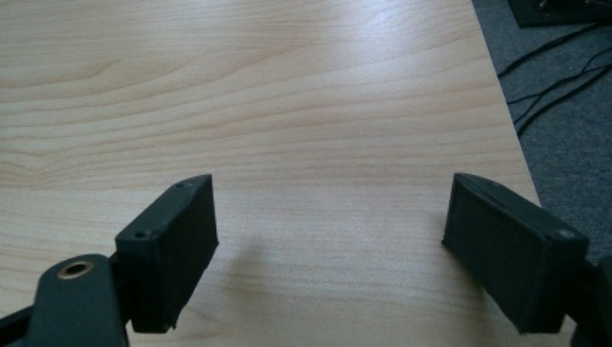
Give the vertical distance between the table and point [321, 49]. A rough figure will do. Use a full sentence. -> Point [321, 49] is 0 centimetres above the table.
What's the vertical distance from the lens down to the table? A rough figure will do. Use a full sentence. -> The lens's height over the table is 11 centimetres.
